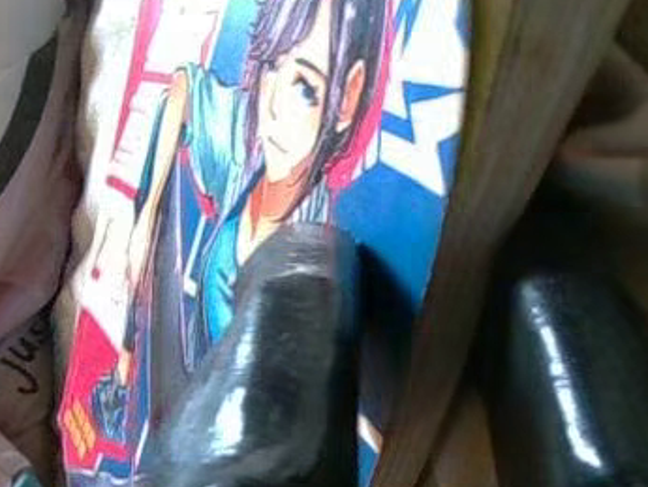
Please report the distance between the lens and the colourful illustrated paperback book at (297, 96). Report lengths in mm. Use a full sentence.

From the viewpoint of this photo, the colourful illustrated paperback book at (297, 96) is 131 mm away.

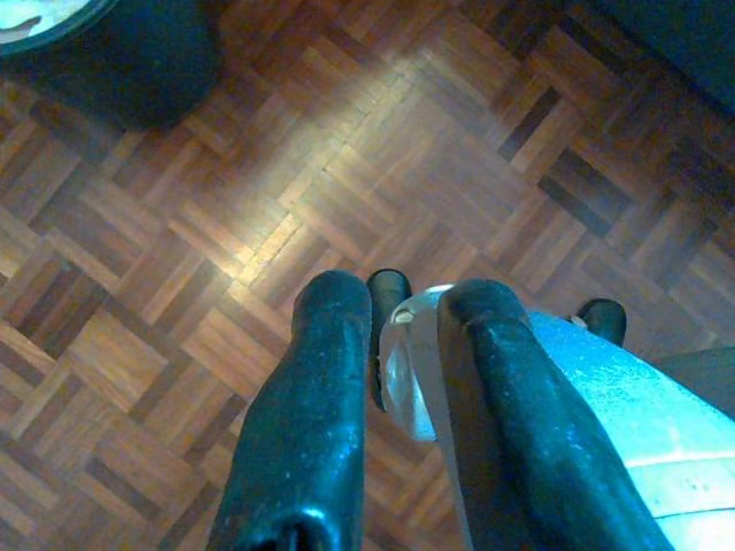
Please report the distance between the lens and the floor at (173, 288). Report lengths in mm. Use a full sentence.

From the viewpoint of this photo, the floor at (173, 288) is 641 mm away.

